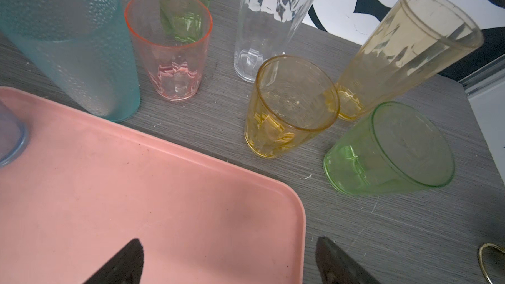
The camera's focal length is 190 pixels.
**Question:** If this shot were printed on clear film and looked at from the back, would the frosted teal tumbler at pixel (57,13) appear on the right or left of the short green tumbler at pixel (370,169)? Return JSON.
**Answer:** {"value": "right"}

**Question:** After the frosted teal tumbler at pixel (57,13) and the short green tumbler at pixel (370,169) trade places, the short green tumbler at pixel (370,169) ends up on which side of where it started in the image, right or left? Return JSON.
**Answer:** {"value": "left"}

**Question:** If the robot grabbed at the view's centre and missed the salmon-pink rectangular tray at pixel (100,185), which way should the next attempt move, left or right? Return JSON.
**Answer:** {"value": "left"}

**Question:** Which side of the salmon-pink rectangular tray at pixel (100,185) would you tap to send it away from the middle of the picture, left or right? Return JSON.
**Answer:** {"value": "right"}

